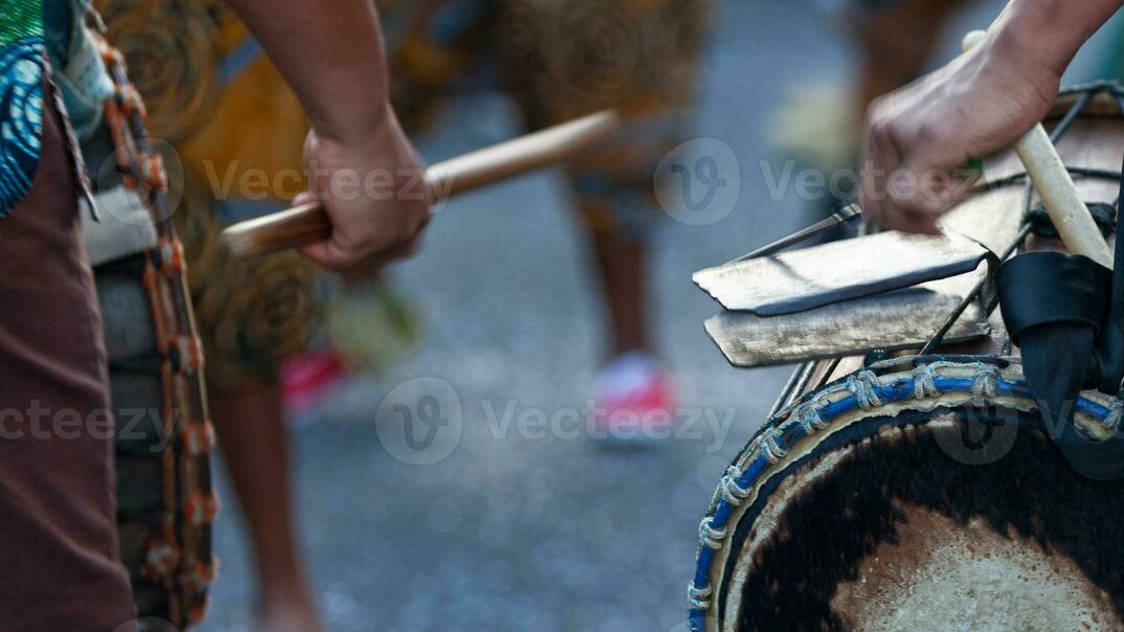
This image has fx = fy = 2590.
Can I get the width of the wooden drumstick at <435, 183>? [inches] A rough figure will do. 1 in
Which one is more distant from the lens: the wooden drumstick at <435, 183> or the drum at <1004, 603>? the wooden drumstick
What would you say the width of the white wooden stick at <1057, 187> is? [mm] 20 mm
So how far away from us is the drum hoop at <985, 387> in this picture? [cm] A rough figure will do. 139 cm
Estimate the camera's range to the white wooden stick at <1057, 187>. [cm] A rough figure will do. 147 cm
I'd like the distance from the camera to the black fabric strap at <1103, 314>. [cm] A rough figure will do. 140 cm
